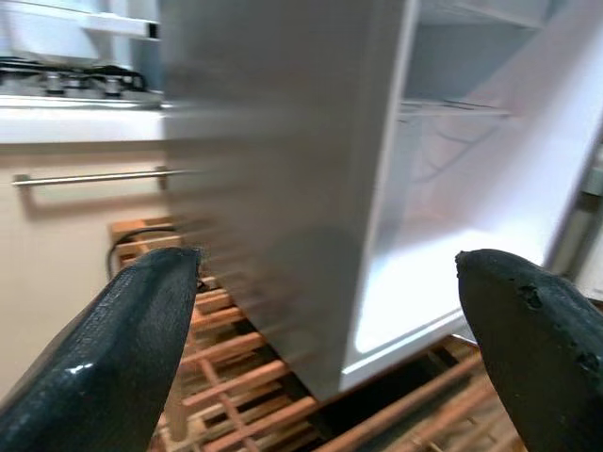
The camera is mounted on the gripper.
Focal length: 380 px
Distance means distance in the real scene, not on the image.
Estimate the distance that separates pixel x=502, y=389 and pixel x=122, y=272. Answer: Close to 8 centimetres.
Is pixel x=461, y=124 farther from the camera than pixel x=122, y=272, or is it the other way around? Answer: Pixel x=461, y=124, I'd say.
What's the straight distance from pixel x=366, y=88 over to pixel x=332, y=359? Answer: About 20 centimetres.
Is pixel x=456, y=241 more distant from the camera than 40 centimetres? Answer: yes
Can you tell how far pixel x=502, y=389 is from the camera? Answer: Close to 8 centimetres.
